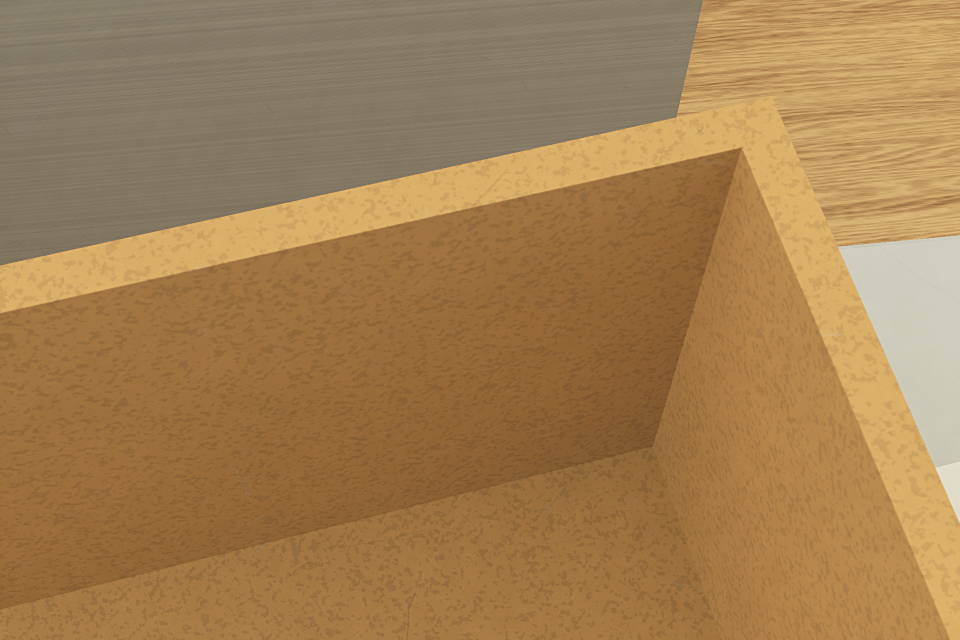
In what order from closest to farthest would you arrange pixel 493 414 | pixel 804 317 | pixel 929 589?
pixel 929 589
pixel 804 317
pixel 493 414

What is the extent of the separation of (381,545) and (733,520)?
0.079 meters

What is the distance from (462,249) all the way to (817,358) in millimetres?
58

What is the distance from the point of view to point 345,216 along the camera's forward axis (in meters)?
0.248

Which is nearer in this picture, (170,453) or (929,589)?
(929,589)

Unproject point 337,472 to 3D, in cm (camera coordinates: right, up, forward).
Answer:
(-2.8, -3.0, 32.4)

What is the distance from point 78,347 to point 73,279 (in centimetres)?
1.6

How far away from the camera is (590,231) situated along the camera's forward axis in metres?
0.267

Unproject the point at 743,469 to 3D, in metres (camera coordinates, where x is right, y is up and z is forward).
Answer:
(0.048, -0.027, 0.296)

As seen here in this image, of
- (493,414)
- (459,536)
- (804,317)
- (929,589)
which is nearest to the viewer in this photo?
(929,589)

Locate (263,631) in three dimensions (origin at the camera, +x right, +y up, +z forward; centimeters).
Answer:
(-4.5, -6.5, 33.8)

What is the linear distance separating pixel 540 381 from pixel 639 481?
0.177ft

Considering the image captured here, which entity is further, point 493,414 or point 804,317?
point 493,414

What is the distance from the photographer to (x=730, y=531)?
0.314m

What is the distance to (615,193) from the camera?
0.258 m

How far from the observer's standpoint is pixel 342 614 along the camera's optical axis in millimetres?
340

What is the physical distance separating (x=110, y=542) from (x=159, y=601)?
23 mm

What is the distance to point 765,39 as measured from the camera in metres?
1.606

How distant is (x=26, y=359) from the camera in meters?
0.253

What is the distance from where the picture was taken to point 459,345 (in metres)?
0.290

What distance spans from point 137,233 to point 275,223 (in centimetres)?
74.3

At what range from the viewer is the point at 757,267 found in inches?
10.32
